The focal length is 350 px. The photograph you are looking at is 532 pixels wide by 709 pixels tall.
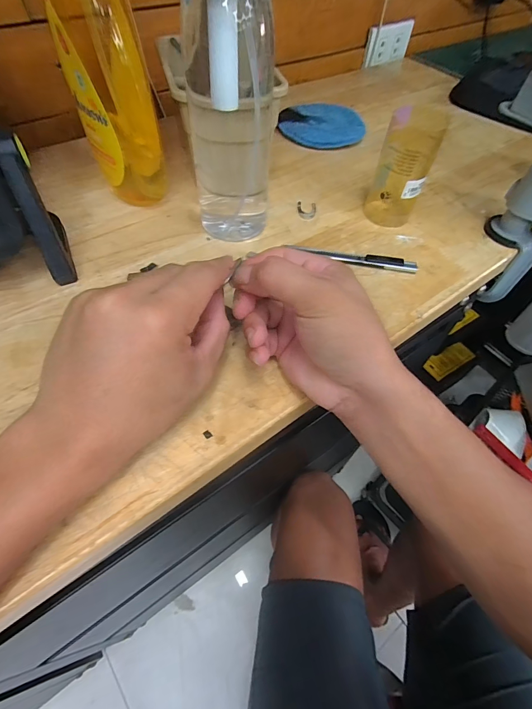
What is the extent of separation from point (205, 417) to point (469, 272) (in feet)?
0.957

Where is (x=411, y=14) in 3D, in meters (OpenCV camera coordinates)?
(0.289, -0.675, 0.689)

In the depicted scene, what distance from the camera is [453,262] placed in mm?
351

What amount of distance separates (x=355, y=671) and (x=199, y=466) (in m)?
0.375

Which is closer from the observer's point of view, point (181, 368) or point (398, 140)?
point (181, 368)

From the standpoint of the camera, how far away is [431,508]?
0.743 feet

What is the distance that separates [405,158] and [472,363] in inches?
43.23

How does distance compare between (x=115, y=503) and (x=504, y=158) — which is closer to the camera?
(x=115, y=503)

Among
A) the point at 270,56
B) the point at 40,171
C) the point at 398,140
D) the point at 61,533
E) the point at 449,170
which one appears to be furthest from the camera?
the point at 449,170

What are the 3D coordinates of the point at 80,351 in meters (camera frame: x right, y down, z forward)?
(-0.090, -0.001, 0.168)

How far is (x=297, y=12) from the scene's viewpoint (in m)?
0.557

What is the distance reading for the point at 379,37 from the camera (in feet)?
2.142

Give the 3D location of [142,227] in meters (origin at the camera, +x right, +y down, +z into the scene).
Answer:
(-0.127, -0.131, 0.356)

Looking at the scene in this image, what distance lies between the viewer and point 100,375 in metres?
0.168

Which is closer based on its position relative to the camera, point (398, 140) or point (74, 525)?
point (74, 525)

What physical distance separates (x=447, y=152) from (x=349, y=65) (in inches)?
14.46

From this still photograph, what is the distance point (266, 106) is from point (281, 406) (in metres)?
0.230

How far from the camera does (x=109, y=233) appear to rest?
13.68 inches

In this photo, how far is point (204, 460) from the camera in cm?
22.7

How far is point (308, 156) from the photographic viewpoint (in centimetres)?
45.0

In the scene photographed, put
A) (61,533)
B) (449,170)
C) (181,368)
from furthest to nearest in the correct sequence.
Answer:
(449,170) > (61,533) > (181,368)

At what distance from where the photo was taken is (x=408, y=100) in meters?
0.576

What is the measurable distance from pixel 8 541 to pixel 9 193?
0.777ft
